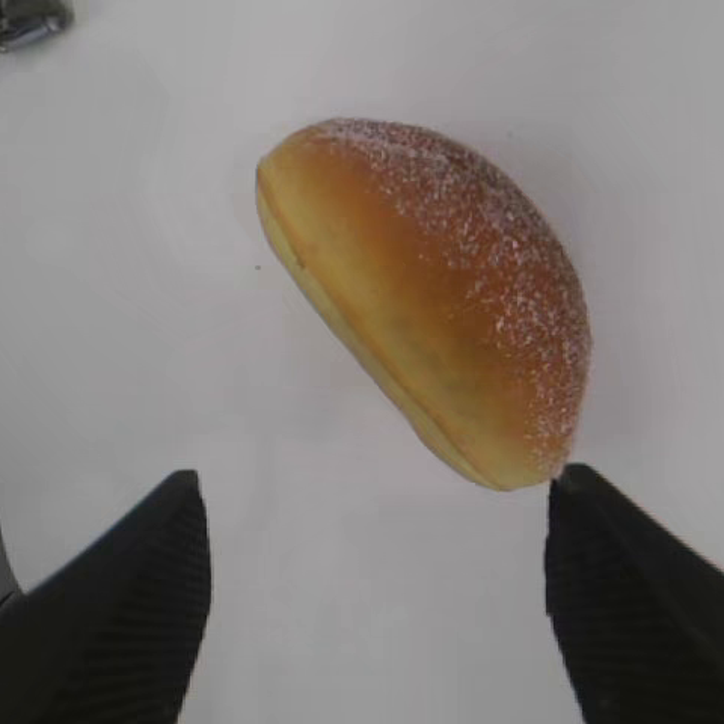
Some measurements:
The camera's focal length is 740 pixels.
Operator: How far forward, along the gripper's axis, is the bread at (439, 288) from the tips of the jaws?
Robot: 6.1 cm
Operator: Before grasping the bread at (439, 288), should you move the gripper right?
Robot: yes
Operator: Find the gripper-frame vertical offset from the pointing axis to the bread at (439, 288).
Robot: 1.1 cm up
